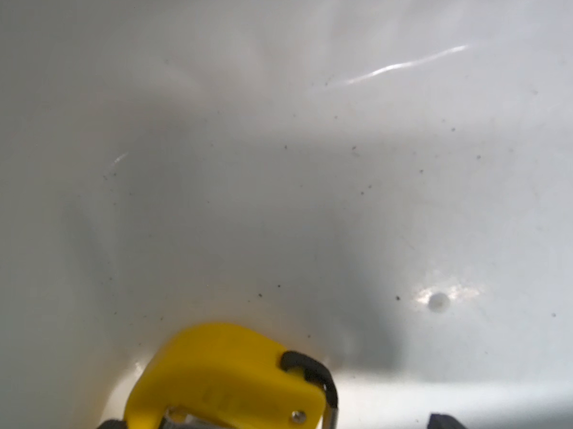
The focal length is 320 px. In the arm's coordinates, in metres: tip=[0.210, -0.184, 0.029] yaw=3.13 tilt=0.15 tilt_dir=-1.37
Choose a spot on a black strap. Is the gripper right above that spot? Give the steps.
Black strap: pixel (314, 376)
Where the gripper would land: (276, 422)
Offset right in the picture ≈ 0.012 m
Offset up in the picture ≈ 0.009 m
Picture right, in the arm's axes = (cos(yaw), sin(yaw)) = (cos(3.13), sin(3.13)) = (-1.000, 0.012)
Picture up, in the arm's axes = (-sin(yaw), cos(yaw)) = (-0.012, -1.000)
Move = offset right * picture right + offset up * picture up = 0.012 * (-1.000, 0.012) + 0.009 * (-0.012, -1.000) = (-0.012, -0.009) m
Target = tip + move = (0.210, -0.184) + (-0.012, -0.009) = (0.198, -0.193) m
Length of the move = sqrt((-0.012)^2 + (-0.009)^2) = 0.015 m
Lined up (within 0.02 m)? 0.015 < 0.02, so yes
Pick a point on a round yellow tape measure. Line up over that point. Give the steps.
Round yellow tape measure: pixel (231, 400)
Where the gripper would land: (276, 422)
Offset right in the picture ≈ -0.012 m
Offset up in the picture ≈ 0.010 m
Picture right, in the arm's axes = (cos(yaw), sin(yaw)) = (cos(3.13), sin(3.13)) = (-1.000, 0.012)
Picture up, in the arm's axes = (-sin(yaw), cos(yaw)) = (-0.012, -1.000)
Move = offset right * picture right + offset up * picture up = -0.012 * (-1.000, 0.012) + 0.010 * (-0.012, -1.000) = (0.012, -0.010) m
Target = tip + move = (0.210, -0.184) + (0.012, -0.010) = (0.222, -0.194) m
Length of the move = sqrt(0.012^2 + (-0.010)^2) = 0.016 m
Already lined up (within 0.02 m)? 0.016 < 0.02, so yes
